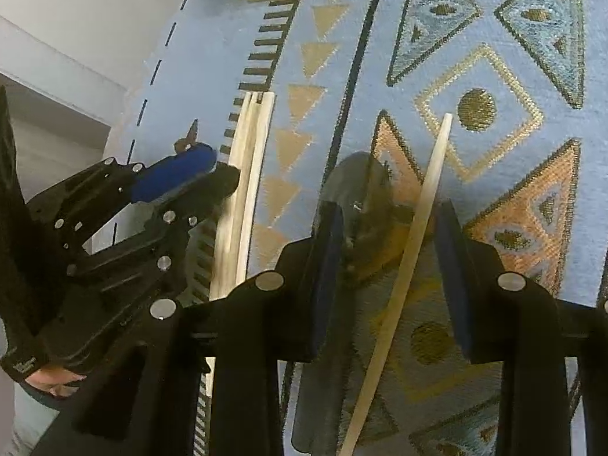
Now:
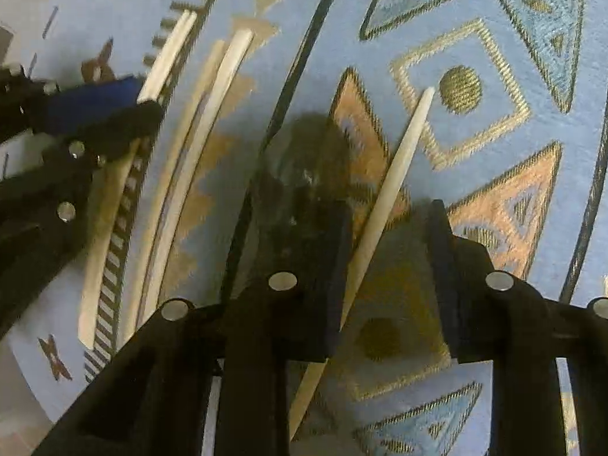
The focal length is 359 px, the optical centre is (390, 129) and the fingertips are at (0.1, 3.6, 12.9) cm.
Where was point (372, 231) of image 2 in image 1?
[413, 245]
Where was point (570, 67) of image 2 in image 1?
[577, 64]
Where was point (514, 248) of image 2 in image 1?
[545, 246]
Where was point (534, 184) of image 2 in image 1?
[557, 182]
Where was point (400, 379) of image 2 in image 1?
[452, 382]
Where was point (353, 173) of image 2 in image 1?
[394, 198]
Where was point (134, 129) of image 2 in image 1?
[215, 191]
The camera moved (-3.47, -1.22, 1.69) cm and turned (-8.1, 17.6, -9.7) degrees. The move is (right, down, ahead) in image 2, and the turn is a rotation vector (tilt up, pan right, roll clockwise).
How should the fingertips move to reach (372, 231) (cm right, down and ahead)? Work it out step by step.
In image 1: (413, 245)
Lens distortion: small
With the camera's turn undone = (413, 245) rotated by (8.1, -17.6, 9.7) degrees = (286, 187)
Shift in x = 286 - 372 = -86 px
Pixels from centre = 286 - 390 = -104 px
Depth = (focal length * move right - pixels from centre * move ahead) / shift = (359 * (-3.47) - (-104) * 1.69) / (-86) = (-1245.73 - (-175.76)) / (-86) = -1069.97 / (-86) = 12.4 cm
Right of the camera = (x - centre x) * depth / focal length = (372 - 390) * 12.4 / 359 = -0.6 cm
Down from the camera = (y - centre y) * depth / focal length = (231 - 129) * 12.4 / 359 = 3.5 cm
Offset = (right, down, depth) - fingertips = (-0.6, 3.5, 12.4) - (0.1, 3.6, 12.9) = (-0.7, -0.1, -0.5) cm
Is that point where the fingertips would close? yes
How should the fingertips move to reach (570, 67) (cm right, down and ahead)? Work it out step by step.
In image 1: (577, 64)
Lens distortion: noticeable, but triangulation still works here
With the camera's turn undone = (577, 64) rotated by (8.1, -17.6, 9.7) degrees = (468, 41)
Shift in x = 468 - 570 = -102 px
Pixels from centre = 468 - 390 = 78 px
Depth = (focal length * move right - pixels from centre * move ahead) / shift = (359 * (-3.47) - 78 * 1.69) / (-102) = (-1245.73 - 131.82) / (-102) = -1377.55 / (-102) = 13.5 cm
Right of the camera: about 7.6 cm
Down from the camera: about -2.6 cm
Offset = (right, down, depth) - fingertips = (7.6, -2.6, 13.5) - (0.1, 3.6, 12.9) = (7.5, -6.2, 0.6) cm
Is that point where the fingertips would close? no
